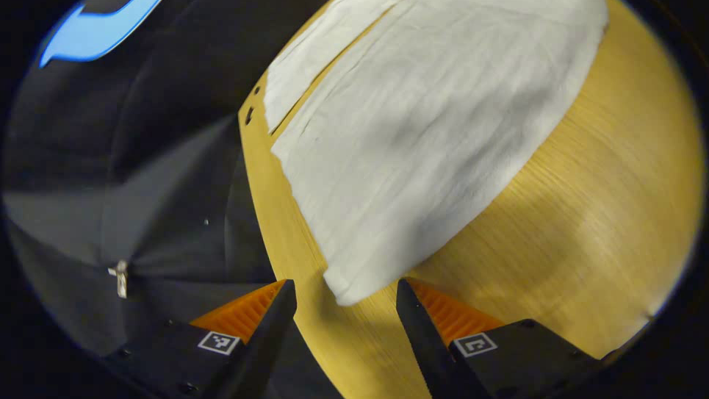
(1) Could you estimate how far the spot at (494, 323) is from the camera? [millimeters]
Solution: 78
(2) what is the distance from camera to the spot at (237, 262) minus the distance to the spot at (458, 33)
[millimeters]
Solution: 340
(3) Estimate the distance between the camera and the black booth cloth @ (176, 156). [millimeters]
Solution: 430
(4) Under 200 mm from the camera, the spot at (225, 293)? Reply YES or NO.
Solution: NO.
(5) Which one's nearer, the spot at (522, 297) or the spot at (375, 201)?
Solution: spot at (522, 297)
(6) Length of the straight line joining the black booth cloth @ (176, 156) and the spot at (225, 293)? [millimeters]
Solution: 366
